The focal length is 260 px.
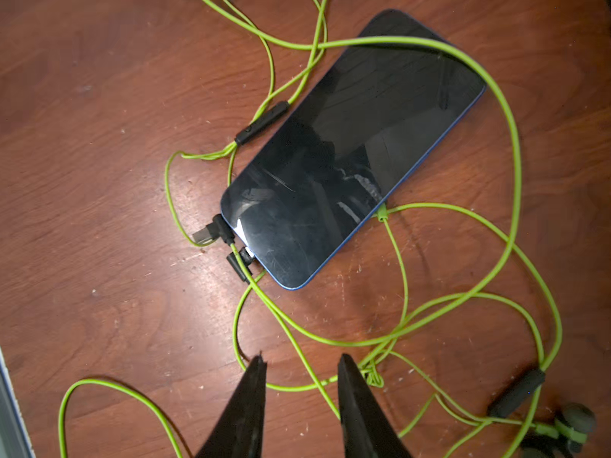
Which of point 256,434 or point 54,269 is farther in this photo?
point 54,269

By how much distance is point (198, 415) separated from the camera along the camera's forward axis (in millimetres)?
170

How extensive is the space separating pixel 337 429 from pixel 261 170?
0.499ft

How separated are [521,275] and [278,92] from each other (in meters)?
0.167

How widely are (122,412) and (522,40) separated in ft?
1.063

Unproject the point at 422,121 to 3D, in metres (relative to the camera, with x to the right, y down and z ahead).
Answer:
(0.060, -0.052, 0.133)

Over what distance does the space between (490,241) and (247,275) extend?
0.138 meters

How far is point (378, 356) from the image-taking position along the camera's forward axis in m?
0.154

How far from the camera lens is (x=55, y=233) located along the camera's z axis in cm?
17.6

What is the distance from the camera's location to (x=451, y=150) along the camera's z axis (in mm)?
144

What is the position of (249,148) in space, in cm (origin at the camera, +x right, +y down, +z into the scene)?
(-3.4, -4.6, 15.6)

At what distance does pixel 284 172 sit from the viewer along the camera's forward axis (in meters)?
0.143

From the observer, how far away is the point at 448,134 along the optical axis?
0.144 m

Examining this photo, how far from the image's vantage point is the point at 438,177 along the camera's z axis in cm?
14.5

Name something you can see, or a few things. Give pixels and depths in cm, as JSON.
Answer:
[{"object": "yellow-green earphones", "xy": [517, 167], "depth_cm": 13.6}, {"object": "black phone", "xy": [355, 145], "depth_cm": 13.7}]

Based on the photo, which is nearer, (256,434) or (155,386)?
(256,434)

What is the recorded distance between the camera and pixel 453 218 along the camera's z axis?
146 millimetres

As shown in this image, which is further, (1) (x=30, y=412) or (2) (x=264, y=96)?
(1) (x=30, y=412)
